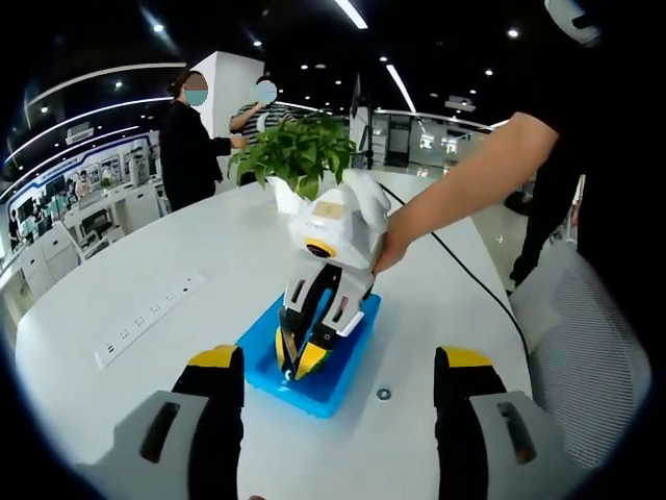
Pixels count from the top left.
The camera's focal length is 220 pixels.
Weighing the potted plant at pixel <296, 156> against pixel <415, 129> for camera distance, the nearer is the potted plant at pixel <296, 156>.
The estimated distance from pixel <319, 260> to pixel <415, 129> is 244.5 in.
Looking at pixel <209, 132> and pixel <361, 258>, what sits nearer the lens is pixel <361, 258>.
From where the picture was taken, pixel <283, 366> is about 7.7 in away.
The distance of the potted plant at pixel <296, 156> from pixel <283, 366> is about 21.2 in.
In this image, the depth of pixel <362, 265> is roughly 7.2 in.
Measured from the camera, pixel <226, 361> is 3.1 in away.
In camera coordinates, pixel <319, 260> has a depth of 8.9 in.
